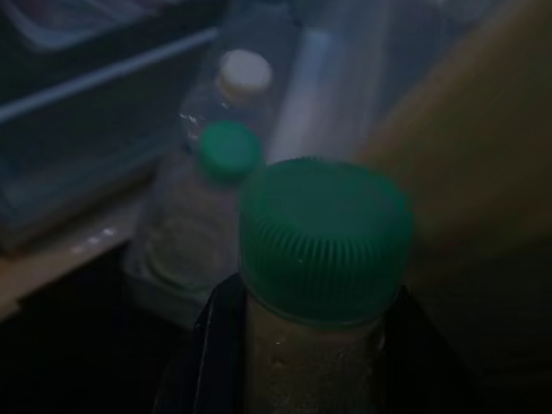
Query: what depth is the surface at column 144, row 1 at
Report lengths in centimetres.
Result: 51.7 centimetres.
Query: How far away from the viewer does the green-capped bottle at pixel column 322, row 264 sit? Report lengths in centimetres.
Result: 6.6 centimetres.
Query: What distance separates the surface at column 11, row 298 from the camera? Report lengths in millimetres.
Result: 654 millimetres.
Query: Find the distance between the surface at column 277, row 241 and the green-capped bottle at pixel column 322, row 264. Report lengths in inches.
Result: 0.3 inches.
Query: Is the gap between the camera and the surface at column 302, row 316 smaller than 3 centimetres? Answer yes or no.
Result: No.
